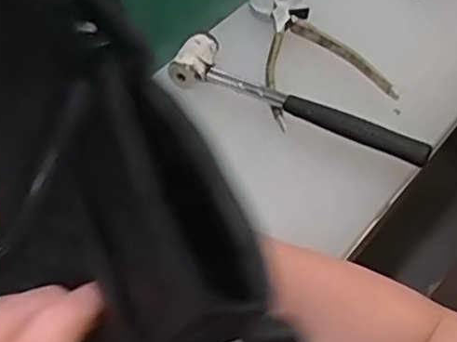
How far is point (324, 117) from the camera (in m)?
0.517
